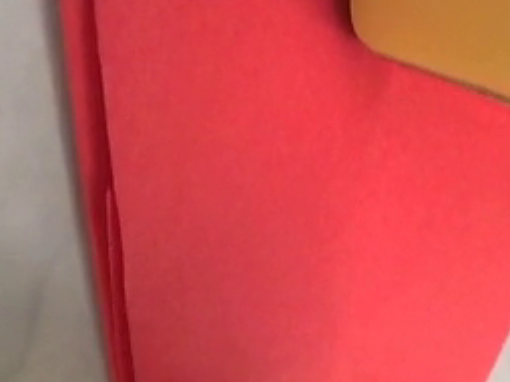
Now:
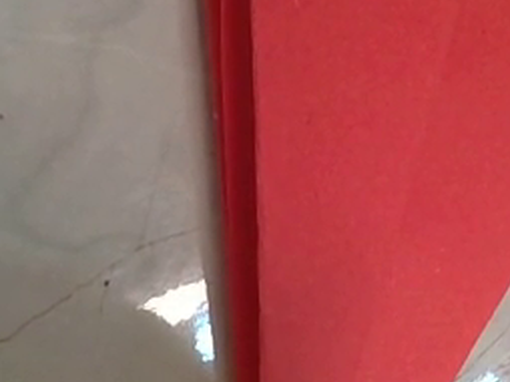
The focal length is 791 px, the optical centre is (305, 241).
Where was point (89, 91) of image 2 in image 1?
out of view
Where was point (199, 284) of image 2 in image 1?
out of view
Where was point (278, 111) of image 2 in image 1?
out of view
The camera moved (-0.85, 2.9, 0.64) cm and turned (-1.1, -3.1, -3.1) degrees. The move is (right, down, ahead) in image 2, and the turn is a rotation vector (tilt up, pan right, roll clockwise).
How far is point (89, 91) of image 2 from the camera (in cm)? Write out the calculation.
Match in image 1: out of view, so can't triangulate
Estimated depth: about 6.7 cm
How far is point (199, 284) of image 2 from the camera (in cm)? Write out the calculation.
Match in image 1: out of view, so can't triangulate
Estimated depth: about 7.9 cm
